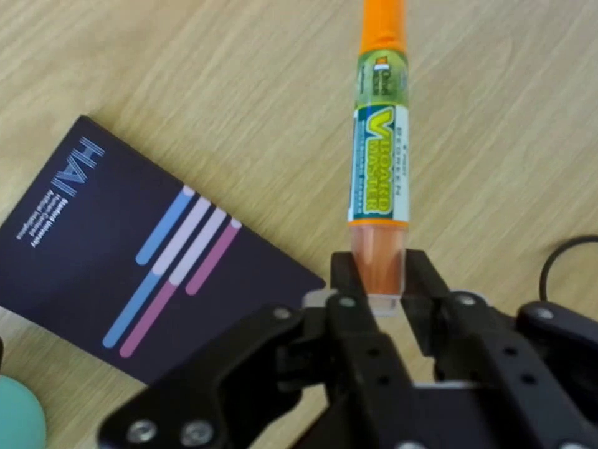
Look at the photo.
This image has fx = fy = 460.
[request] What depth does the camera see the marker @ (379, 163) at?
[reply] 16.6 centimeters
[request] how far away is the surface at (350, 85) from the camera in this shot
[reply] 35.1 centimeters
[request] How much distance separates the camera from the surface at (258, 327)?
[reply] 11.3 centimeters
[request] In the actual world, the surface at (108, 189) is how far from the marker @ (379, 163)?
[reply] 20.9 centimeters
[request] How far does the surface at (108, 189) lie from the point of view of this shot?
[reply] 30.5 centimeters
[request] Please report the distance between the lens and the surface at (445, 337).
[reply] 12.8 centimeters
